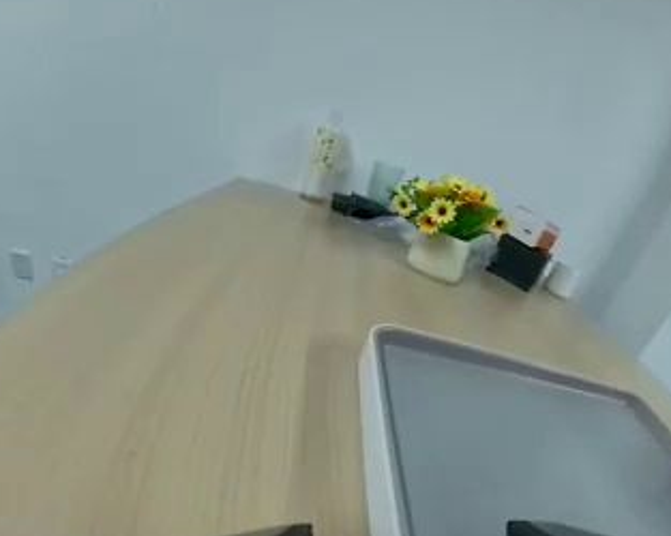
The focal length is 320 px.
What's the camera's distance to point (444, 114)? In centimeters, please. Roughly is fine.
Roughly 82cm.
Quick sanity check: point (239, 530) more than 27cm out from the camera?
Nope
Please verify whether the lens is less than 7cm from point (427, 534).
Nope
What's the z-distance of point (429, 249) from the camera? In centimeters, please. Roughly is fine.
About 54cm from the camera.
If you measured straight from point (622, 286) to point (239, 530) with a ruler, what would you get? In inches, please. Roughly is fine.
They're about 55in apart.
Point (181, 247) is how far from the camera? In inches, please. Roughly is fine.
Somewhere near 15in.
